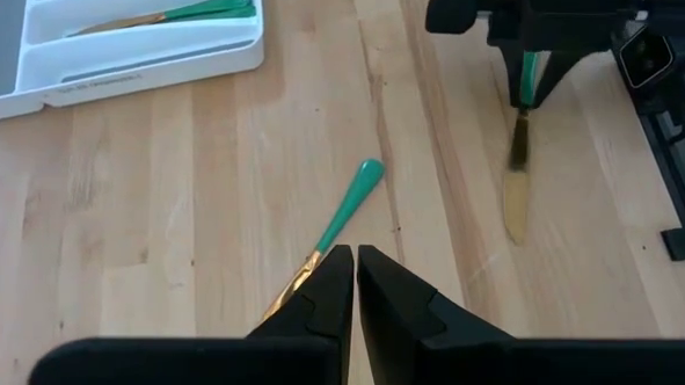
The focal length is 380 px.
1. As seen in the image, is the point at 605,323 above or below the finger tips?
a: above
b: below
b
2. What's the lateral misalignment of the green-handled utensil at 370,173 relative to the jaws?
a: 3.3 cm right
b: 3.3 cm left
a
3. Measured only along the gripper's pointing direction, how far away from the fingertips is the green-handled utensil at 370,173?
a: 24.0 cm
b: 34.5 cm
a
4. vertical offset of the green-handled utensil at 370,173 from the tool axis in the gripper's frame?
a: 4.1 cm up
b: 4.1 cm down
b
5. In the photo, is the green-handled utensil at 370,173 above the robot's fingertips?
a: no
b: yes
b
